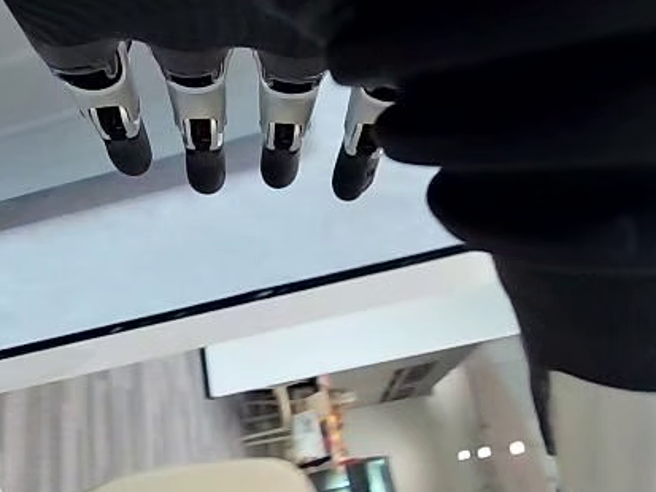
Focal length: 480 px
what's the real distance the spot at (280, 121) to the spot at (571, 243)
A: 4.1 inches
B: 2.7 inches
A
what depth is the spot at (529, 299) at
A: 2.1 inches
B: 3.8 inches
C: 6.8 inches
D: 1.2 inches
B
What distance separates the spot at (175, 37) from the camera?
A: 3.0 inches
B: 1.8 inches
A
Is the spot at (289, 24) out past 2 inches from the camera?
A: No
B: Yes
B
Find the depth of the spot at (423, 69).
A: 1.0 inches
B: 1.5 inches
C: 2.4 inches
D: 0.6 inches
C
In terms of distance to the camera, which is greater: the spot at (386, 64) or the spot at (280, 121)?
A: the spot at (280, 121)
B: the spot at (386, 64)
A
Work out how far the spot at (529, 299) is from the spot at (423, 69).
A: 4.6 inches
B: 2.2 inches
B
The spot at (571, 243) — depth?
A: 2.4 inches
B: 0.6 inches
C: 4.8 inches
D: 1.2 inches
A
